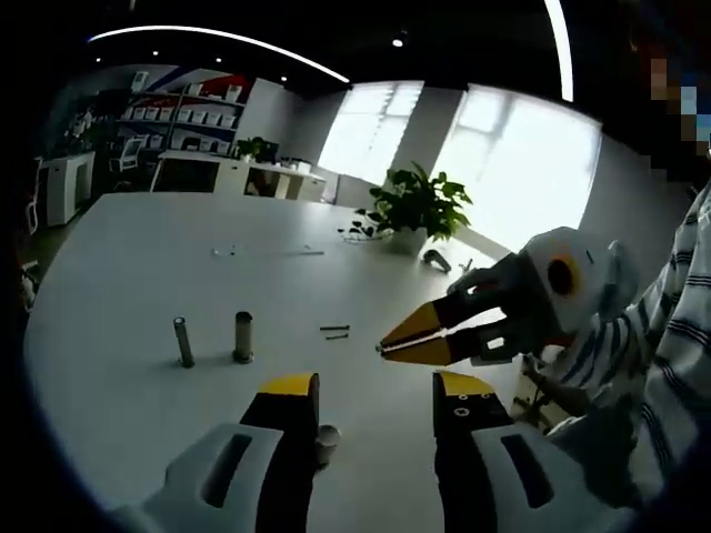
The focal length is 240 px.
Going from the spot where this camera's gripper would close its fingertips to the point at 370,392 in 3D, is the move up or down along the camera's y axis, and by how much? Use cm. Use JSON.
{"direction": "down", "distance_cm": 9.5}

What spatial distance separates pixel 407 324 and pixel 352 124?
4.138 meters

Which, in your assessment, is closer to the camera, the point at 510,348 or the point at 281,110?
the point at 510,348

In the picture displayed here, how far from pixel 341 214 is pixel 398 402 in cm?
103.6

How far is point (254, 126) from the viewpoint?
3834 mm

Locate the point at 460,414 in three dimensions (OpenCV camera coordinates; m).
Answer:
(0.033, 0.052, 0.071)

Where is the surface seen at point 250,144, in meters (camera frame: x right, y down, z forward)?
(-1.611, -1.696, 2.520)

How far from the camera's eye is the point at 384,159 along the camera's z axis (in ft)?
10.081

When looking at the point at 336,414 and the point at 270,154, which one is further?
the point at 270,154

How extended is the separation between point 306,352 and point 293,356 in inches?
0.81

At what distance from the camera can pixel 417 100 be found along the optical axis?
8.352 feet

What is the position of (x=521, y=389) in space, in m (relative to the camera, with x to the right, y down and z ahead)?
(1.140, 0.890, 1.366)

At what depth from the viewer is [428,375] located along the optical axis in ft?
1.094

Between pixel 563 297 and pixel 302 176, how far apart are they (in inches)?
131.32

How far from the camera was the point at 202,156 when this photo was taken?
88.00 inches

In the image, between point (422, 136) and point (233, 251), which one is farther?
point (422, 136)

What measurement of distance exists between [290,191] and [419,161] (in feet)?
6.123

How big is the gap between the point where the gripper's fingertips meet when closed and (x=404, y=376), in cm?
22.9

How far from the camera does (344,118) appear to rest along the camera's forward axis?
3.541m

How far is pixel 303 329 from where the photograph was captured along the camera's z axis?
1.112 feet

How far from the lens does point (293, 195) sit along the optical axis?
10.257 feet

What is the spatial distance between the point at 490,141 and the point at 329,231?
2305mm

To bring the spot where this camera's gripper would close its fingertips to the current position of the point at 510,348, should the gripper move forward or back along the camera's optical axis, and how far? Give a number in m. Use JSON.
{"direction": "forward", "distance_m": 0.031}

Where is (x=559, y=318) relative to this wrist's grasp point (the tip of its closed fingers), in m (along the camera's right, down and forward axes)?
(0.124, -0.027, 0.006)

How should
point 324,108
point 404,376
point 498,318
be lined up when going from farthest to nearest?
point 324,108 > point 498,318 > point 404,376

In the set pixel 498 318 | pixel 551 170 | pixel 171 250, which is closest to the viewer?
pixel 171 250

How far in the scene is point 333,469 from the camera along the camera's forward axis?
0.164m
